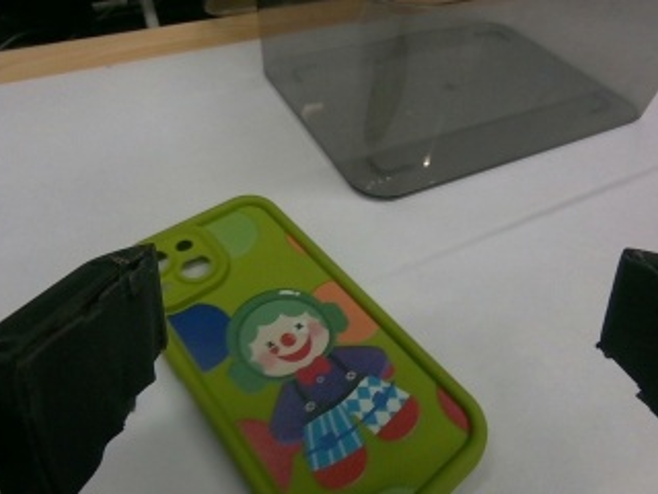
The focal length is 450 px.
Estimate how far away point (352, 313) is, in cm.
17.7
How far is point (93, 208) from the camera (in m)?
0.22
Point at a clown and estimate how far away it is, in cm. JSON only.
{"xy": [340, 398], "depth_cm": 15.4}
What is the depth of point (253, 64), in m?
0.32
